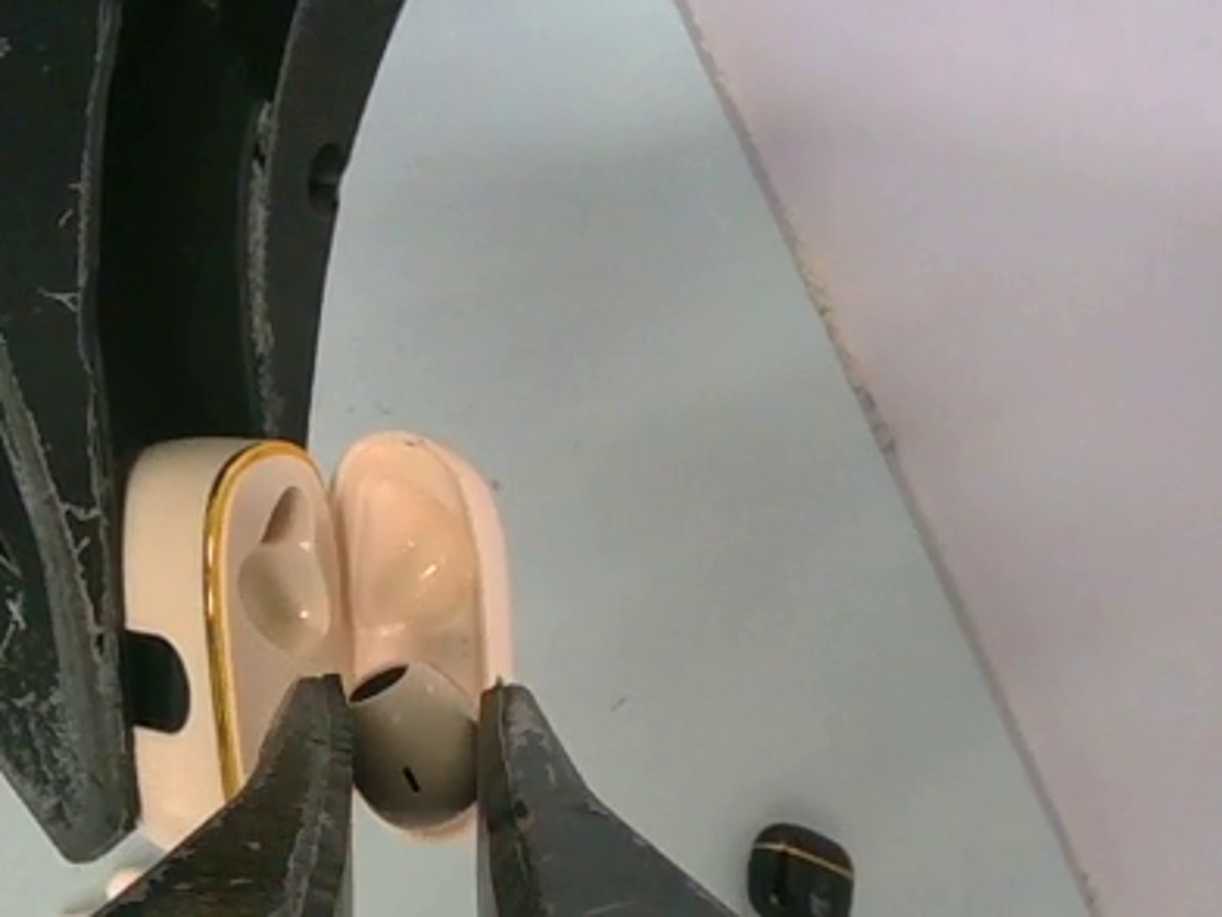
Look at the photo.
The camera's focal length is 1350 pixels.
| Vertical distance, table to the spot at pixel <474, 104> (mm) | 0 |
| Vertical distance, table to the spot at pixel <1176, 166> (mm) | 178 |
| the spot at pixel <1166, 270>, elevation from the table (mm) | 157 |
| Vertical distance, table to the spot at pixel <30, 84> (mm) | 312 |
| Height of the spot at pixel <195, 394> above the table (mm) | 275 |
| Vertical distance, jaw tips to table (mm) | 302 |
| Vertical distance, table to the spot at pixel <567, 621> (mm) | 0 |
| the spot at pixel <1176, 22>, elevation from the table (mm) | 201 |
